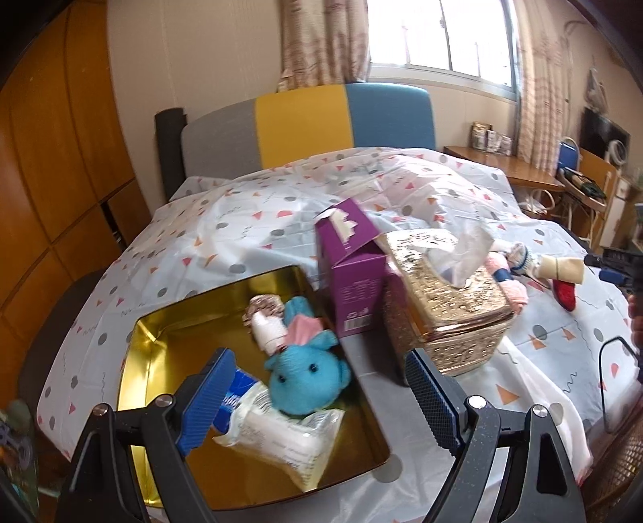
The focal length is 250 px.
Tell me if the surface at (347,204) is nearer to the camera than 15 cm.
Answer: no
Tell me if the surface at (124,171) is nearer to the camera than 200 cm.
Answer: yes
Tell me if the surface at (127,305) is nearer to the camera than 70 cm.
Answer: yes
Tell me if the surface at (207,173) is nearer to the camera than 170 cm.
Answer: yes
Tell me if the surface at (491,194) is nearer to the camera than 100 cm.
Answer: yes
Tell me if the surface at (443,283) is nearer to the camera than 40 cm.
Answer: yes
